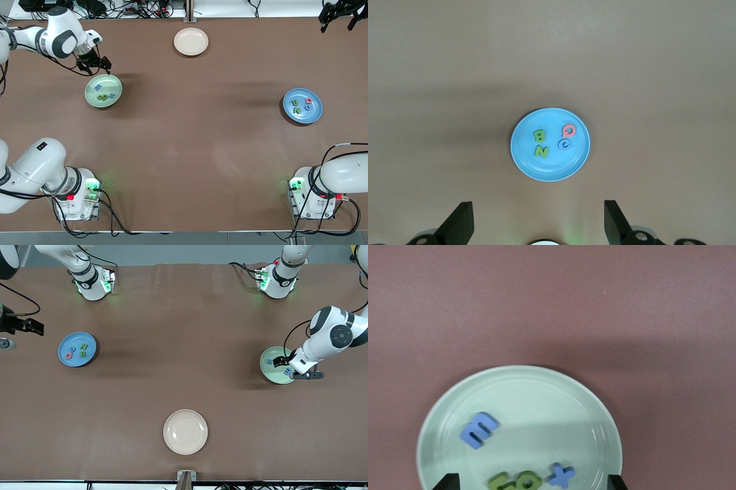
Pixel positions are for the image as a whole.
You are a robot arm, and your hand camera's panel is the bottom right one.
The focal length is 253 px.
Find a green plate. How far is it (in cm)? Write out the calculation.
Position in the image: (533, 397)
Edge pixels: (416, 456), (622, 456)
Size in the image = 622 - 416 = 206 px
Physical size ~ 19.8 cm
Depth = focal length * physical size / size in the image = 253 * 19.8 / 206 = 24.3 cm
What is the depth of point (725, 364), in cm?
26.4
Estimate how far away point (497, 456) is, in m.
0.27
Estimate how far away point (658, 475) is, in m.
0.29
